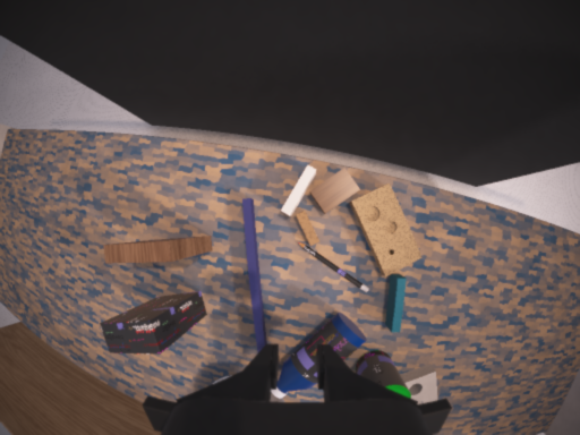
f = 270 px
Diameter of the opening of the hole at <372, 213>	2.4 centimeters
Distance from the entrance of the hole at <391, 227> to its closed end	0.5 centimeters
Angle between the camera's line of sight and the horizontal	85 deg
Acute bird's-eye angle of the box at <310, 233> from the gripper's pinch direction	64 deg
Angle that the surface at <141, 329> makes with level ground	0 deg
